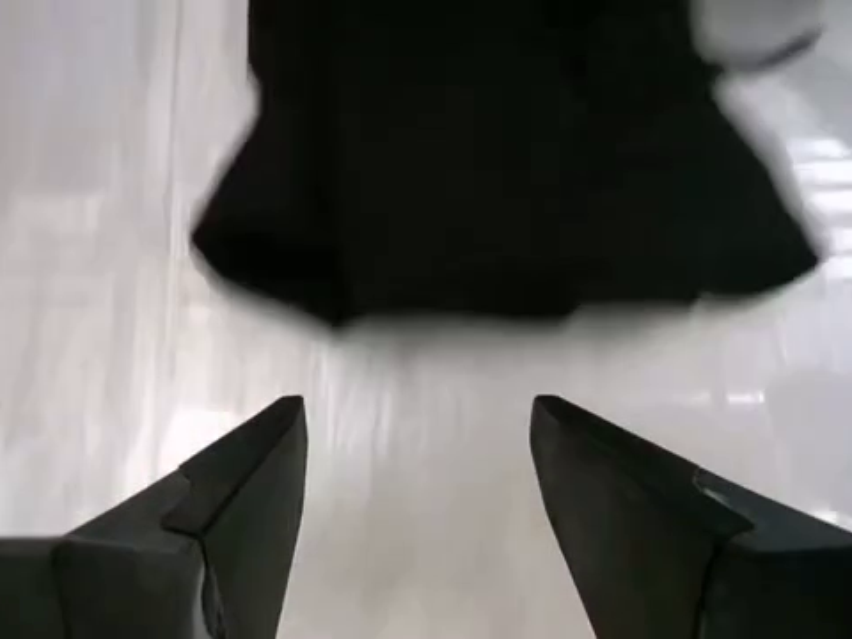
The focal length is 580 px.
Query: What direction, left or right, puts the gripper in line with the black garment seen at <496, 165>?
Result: Right.
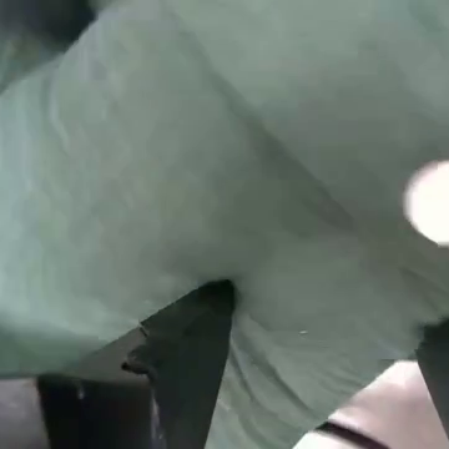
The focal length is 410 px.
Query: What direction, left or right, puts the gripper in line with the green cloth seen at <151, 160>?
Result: Left.
